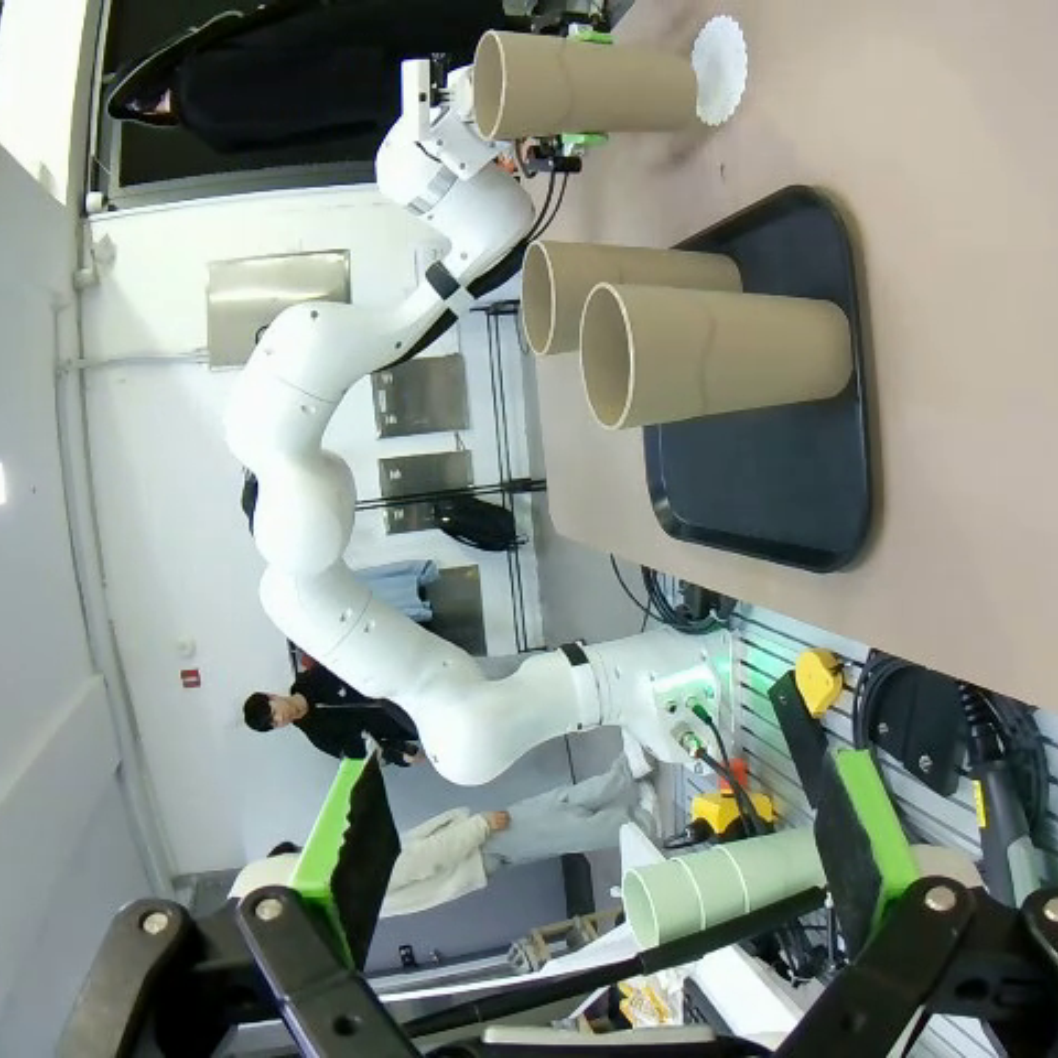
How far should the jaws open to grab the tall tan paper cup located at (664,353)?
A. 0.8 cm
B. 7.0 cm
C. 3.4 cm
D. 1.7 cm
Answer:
B. 7.0 cm
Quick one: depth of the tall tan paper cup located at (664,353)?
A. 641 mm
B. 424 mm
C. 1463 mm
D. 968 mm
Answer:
B. 424 mm
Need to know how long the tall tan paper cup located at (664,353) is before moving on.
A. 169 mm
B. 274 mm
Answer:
A. 169 mm
